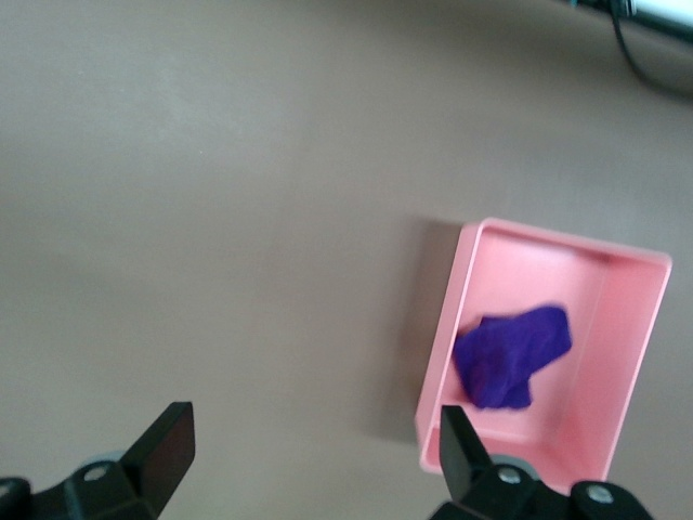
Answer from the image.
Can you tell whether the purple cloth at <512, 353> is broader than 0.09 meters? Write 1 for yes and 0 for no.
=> 1
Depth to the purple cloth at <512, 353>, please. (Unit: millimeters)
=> 578
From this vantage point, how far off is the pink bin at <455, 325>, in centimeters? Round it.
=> 51
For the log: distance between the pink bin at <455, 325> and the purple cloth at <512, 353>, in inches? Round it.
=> 5
